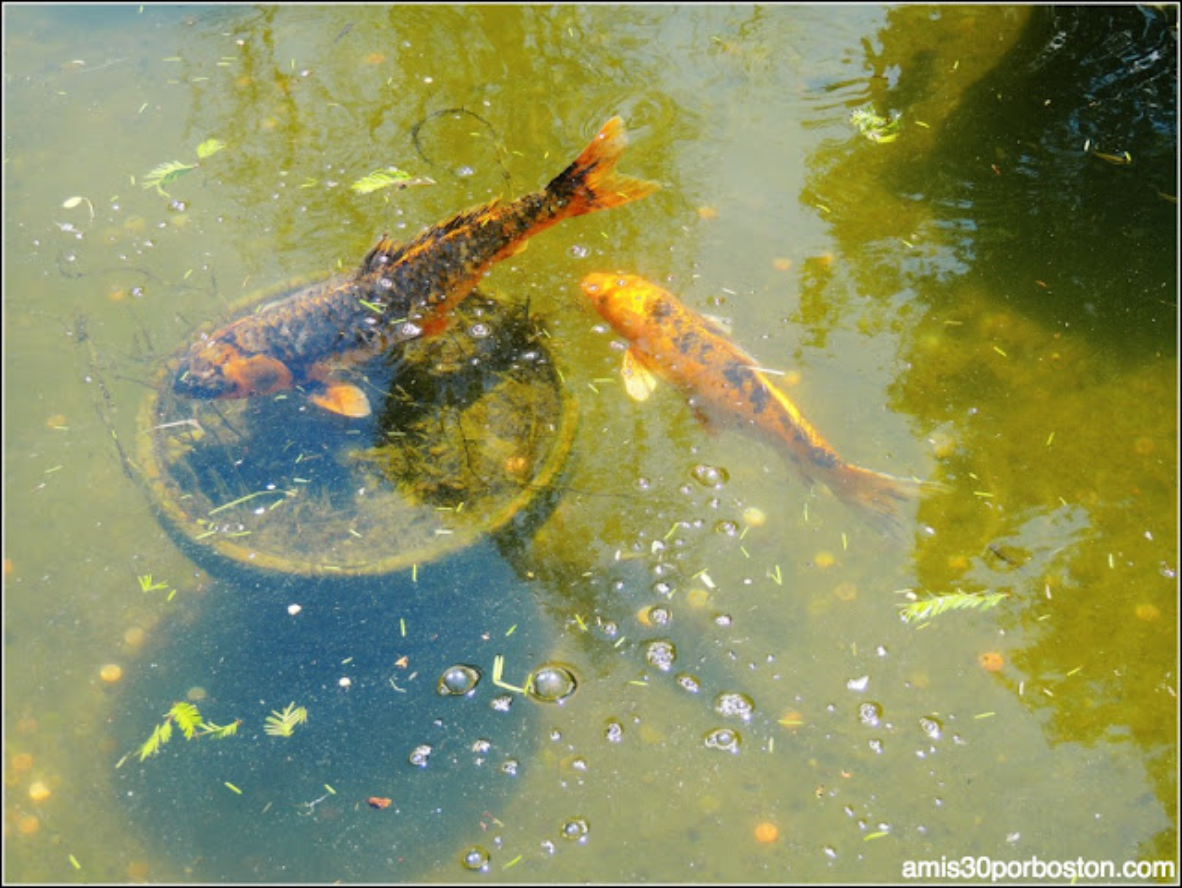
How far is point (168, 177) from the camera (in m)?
5.46
